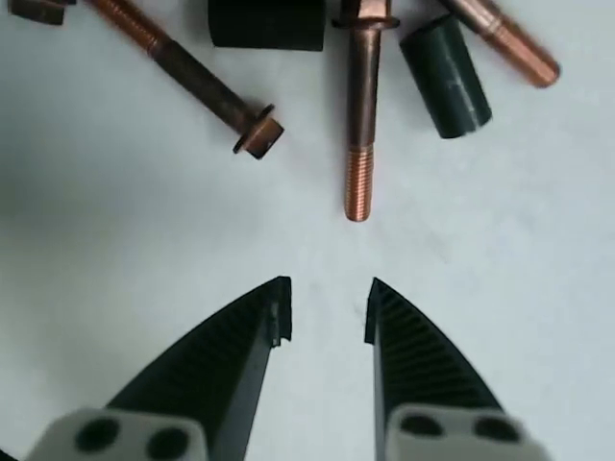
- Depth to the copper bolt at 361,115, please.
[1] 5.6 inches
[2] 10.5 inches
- [1]
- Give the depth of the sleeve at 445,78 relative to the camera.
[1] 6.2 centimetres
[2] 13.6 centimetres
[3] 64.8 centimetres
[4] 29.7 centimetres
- [2]
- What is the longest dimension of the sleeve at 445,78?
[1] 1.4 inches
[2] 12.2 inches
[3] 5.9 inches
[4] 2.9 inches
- [1]
